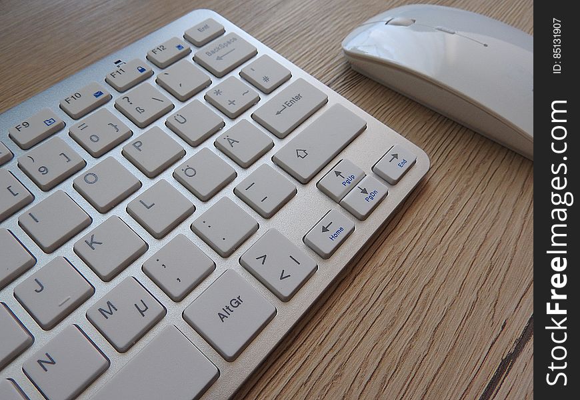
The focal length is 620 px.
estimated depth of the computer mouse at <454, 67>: 17 cm
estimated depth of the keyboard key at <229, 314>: 13 cm
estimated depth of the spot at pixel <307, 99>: 17 cm
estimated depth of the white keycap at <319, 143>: 16 cm
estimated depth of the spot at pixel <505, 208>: 16 cm
